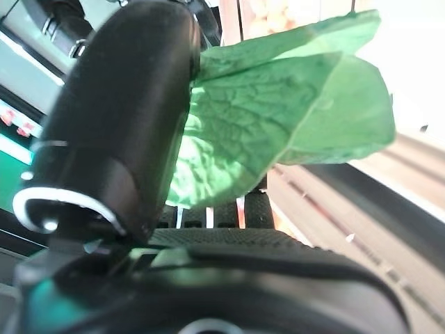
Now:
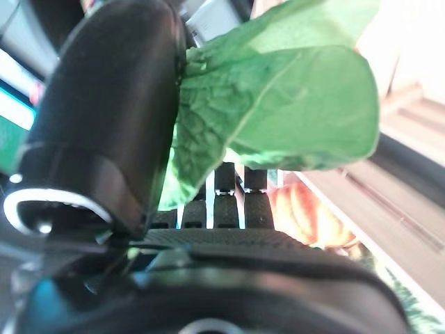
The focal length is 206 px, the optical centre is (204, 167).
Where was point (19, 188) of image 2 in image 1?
moved
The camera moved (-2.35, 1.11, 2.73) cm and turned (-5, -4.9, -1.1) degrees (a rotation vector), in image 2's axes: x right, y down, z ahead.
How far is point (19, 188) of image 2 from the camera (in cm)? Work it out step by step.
Match in image 1: it moved, so can't triangulate
Depth by eye ≈ 4.8 cm
